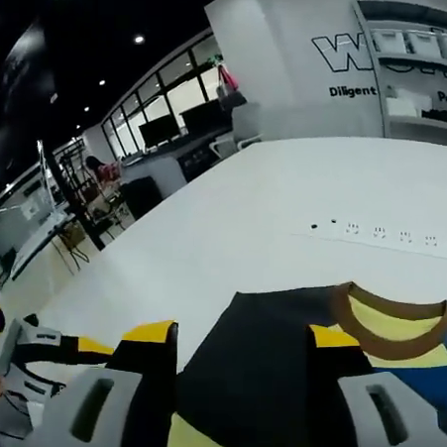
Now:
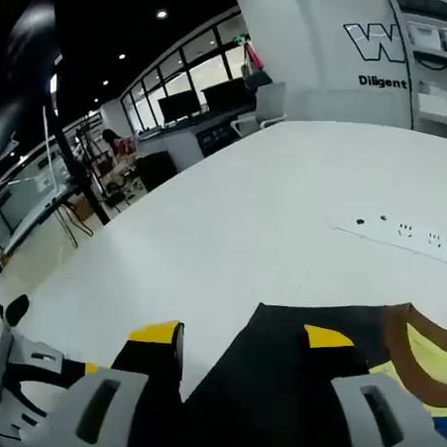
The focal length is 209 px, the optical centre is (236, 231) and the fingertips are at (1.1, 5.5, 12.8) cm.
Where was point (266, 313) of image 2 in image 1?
[241, 300]
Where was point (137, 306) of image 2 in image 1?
[134, 313]
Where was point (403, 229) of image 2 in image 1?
[351, 228]
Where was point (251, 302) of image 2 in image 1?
[230, 294]
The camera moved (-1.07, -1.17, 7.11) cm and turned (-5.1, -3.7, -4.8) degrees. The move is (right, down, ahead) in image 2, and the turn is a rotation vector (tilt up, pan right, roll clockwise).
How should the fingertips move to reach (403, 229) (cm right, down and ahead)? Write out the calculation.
Same point in image 1: (351, 228)
Lens distortion: too large to triangulate
Depth by eye ≈ 19.1 cm
Right of the camera ≈ 19.9 cm
Down from the camera ≈ -0.2 cm
From the fingertips = (right, down, depth) - fingertips = (19.9, -0.2, 19.1) - (1.1, 5.5, 12.8) = (18.8, -5.7, 6.3) cm
Would the fingertips close on that exact spot? no
